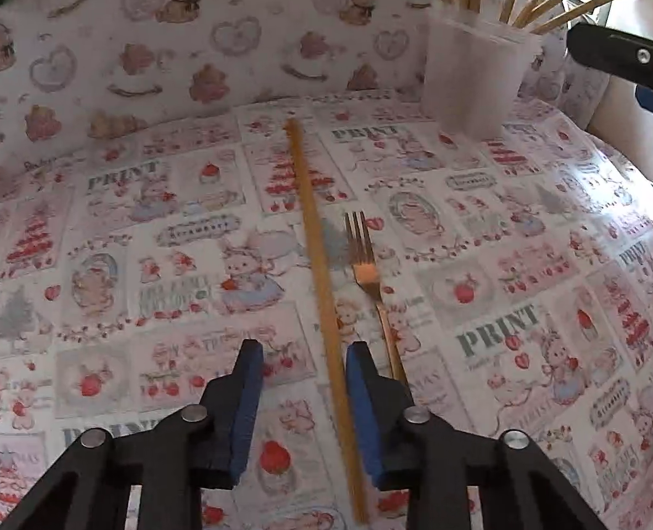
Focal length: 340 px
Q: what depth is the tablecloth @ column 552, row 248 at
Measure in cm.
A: Approx. 18.1 cm.
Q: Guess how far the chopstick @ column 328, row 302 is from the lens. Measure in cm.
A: Approx. 14.7 cm.
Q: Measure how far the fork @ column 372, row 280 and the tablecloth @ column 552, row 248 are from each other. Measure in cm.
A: Approx. 12.7 cm.
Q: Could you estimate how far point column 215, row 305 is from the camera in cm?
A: Approx. 14.1 cm.
